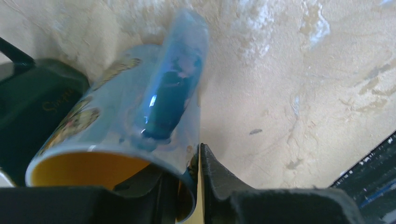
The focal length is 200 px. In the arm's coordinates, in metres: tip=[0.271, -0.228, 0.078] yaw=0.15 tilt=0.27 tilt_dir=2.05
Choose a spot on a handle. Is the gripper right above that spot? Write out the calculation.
Handle: pixel (173, 84)
Spot straight below the gripper: (198, 104)
Offset right in the picture ≈ -0.002 m
Offset up in the picture ≈ 0.067 m
Picture right, in the arm's axes = (cos(yaw), sin(yaw)) = (cos(0.15), sin(0.15)) = (0.989, 0.149)
Picture up, in the arm's axes = (-sin(yaw), cos(yaw)) = (-0.149, 0.989)
Move = offset right × picture right + offset up × picture up = -0.002 × (0.989, 0.149) + 0.067 × (-0.149, 0.989) = (-0.012, 0.066) m
Target = tip + move = (0.271, -0.228) + (-0.012, 0.066) = (0.259, -0.162) m
Length of the move = √((-0.012)² + 0.066²) = 0.067 m
Lined up (within 0.02 m)? 0.067 ≥ 0.02, so no
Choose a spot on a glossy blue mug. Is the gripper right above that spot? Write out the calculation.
Glossy blue mug: pixel (116, 107)
Spot straight below the gripper: (198, 104)
Offset right in the picture ≈ -0.031 m
Offset up in the picture ≈ 0.051 m
Picture right, in the arm's axes = (cos(yaw), sin(yaw)) = (cos(0.15), sin(0.15)) = (0.989, 0.149)
Picture up, in the arm's axes = (-sin(yaw), cos(yaw)) = (-0.149, 0.989)
Move = offset right × picture right + offset up × picture up = -0.031 × (0.989, 0.149) + 0.051 × (-0.149, 0.989) = (-0.038, 0.046) m
Target = tip + move = (0.271, -0.228) + (-0.038, 0.046) = (0.233, -0.182) m
Length of the move = √((-0.038)² + 0.046²) = 0.060 m
Lined up (within 0.02 m)? 0.060 ≥ 0.02, so no
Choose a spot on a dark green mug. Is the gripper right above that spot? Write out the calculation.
Dark green mug: pixel (32, 107)
Spot straight below the gripper: (198, 104)
Offset right in the picture ≈ -0.102 m
Offset up in the picture ≈ 0.032 m
Picture right, in the arm's axes = (cos(yaw), sin(yaw)) = (cos(0.15), sin(0.15)) = (0.989, 0.149)
Picture up, in the arm's axes = (-sin(yaw), cos(yaw)) = (-0.149, 0.989)
Move = offset right × picture right + offset up × picture up = -0.102 × (0.989, 0.149) + 0.032 × (-0.149, 0.989) = (-0.106, 0.016) m
Target = tip + move = (0.271, -0.228) + (-0.106, 0.016) = (0.165, -0.212) m
Length of the move = √((-0.106)² + 0.016²) = 0.107 m
Lined up (within 0.02 m)? 0.107 ≥ 0.02, so no
